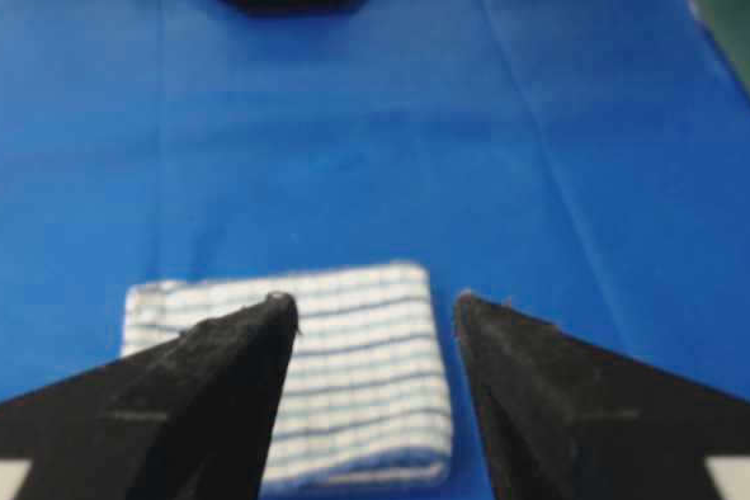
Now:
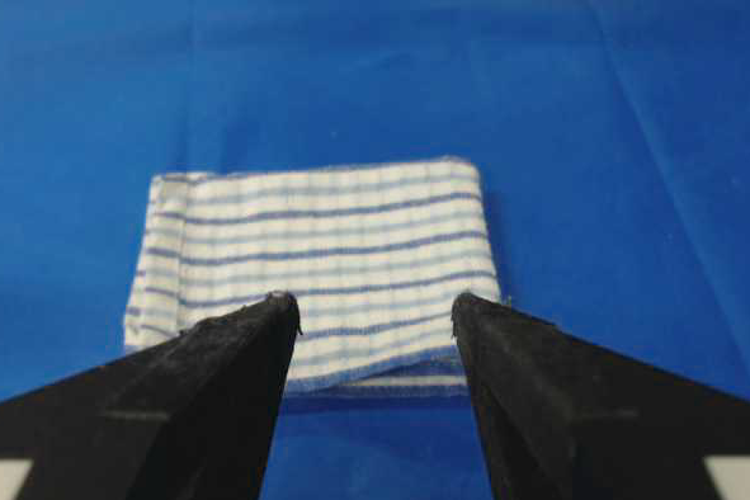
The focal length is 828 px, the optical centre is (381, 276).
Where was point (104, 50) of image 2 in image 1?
[78, 158]
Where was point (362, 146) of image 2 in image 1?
[320, 248]
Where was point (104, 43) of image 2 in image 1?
[77, 152]
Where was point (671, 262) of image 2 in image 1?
hidden
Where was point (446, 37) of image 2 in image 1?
[394, 137]
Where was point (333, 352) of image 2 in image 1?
[299, 453]
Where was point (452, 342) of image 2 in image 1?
[407, 441]
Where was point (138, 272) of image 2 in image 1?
hidden
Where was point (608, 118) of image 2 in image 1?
[543, 214]
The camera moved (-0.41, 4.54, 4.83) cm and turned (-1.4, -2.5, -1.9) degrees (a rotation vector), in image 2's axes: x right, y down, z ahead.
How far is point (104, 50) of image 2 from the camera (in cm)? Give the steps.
Match in image 1: (78, 158)
Lens distortion: small
Without the rotation = (78, 158) rotated by (1.4, 2.5, 1.9) degrees = (122, 130)
Shift in y = 130 - 50 = 80 px
Pixels from centre = 130 - 276 = -146 px
Depth = (focal length * move down - pixels from centre * move ahead) / shift = (828 * 4.54 - (-146) * 4.83) / 80 = (3759.12 - (-705.18)) / 80 = 4464.3 / 80 = 55.8 cm
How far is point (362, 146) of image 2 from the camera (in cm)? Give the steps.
Match in image 1: (320, 248)
Lens distortion: small
Without the rotation = (320, 248) rotated by (1.4, 2.5, 1.9) degrees = (357, 226)
Shift in y = 226 - 146 = 80 px
Pixels from centre = 226 - 276 = -50 px
Depth = (focal length * move down - pixels from centre * move ahead) / shift = (828 * 4.54 - (-50) * 4.83) / 80 = (3759.12 - (-241.5)) / 80 = 4000.62 / 80 = 50.0 cm
